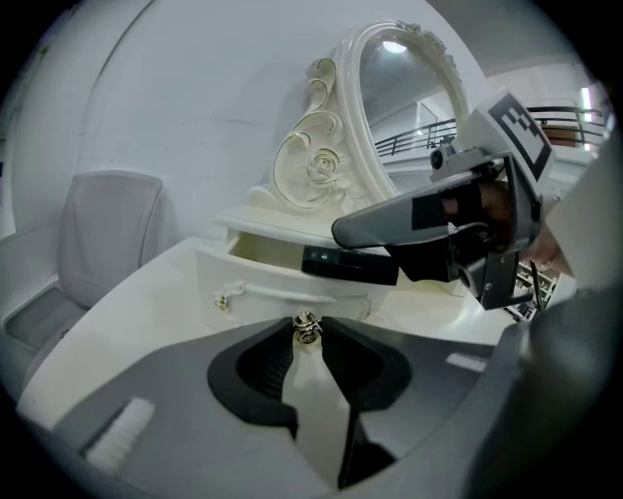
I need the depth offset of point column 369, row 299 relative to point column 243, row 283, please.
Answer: My estimate is 2.3 cm.
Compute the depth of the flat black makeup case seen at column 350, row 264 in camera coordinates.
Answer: 10.1 cm or so.
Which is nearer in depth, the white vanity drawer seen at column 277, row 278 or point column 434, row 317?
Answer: The white vanity drawer seen at column 277, row 278, by the look of it.
